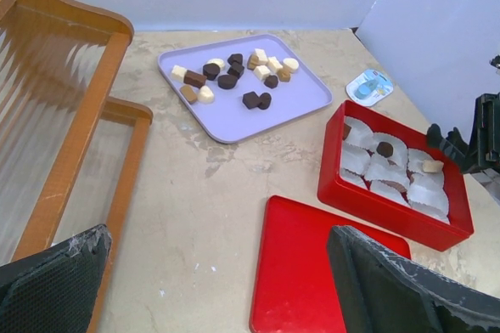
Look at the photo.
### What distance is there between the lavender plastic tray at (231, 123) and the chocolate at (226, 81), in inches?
Best guess: 3.6 inches.

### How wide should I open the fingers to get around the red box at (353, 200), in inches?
It measures about 10.5 inches.

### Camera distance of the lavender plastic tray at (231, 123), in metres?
I'd say 0.619 metres.

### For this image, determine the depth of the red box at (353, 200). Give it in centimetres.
I'd say 56.0 centimetres.

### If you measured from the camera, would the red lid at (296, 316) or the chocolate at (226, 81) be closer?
The red lid is closer to the camera.

